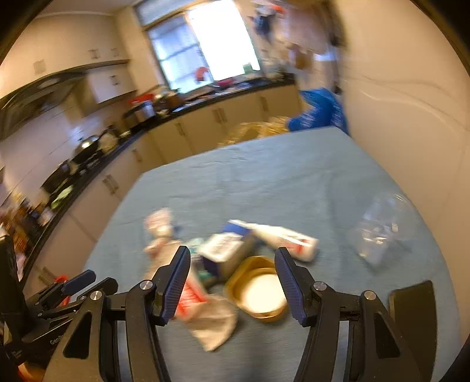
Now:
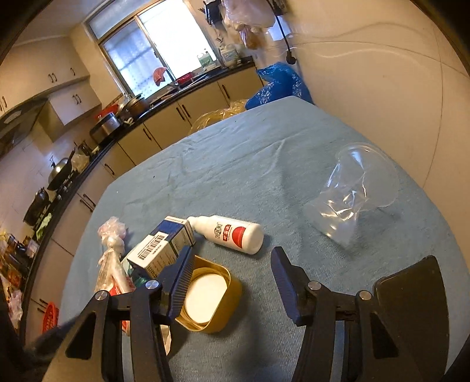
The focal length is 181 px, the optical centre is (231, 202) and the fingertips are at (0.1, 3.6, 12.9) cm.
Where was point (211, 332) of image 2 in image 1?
[268, 322]
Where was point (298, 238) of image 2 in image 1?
[340, 254]
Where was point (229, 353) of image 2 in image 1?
[283, 339]
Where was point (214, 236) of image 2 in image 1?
[275, 243]
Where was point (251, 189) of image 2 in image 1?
[302, 208]
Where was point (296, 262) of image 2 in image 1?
[337, 272]
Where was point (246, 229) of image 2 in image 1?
[307, 241]
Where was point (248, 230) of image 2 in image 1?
[309, 243]
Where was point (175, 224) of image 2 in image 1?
[241, 228]
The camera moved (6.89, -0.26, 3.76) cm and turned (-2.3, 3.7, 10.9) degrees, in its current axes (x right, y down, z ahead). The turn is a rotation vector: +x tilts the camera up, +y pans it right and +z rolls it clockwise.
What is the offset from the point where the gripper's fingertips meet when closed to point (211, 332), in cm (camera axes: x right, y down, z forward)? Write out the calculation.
Match in image 1: (268, 322)
Lens distortion: too large to triangulate
Estimated depth ≈ 12.7 cm
Right of the camera ≈ -1.8 cm
Down from the camera ≈ 11.3 cm
From the fingertips = (right, down, depth) - fingertips = (-1.8, 11.3, 12.7) - (0.1, 3.6, 12.9) = (-1.9, 7.7, -0.2) cm
Would the fingertips close on that exact spot? no
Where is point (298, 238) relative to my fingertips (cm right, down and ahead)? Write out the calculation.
Match in image 1: (340, 254)
Lens distortion: too large to triangulate
Estimated depth ≈ 16.6 cm
Right of the camera ≈ 6.5 cm
Down from the camera ≈ 3.5 cm
From the fingertips = (right, down, depth) - fingertips = (6.5, 3.5, 16.6) - (0.1, 3.6, 12.9) = (6.4, -0.1, 3.7) cm
Would the fingertips close on that exact spot? no
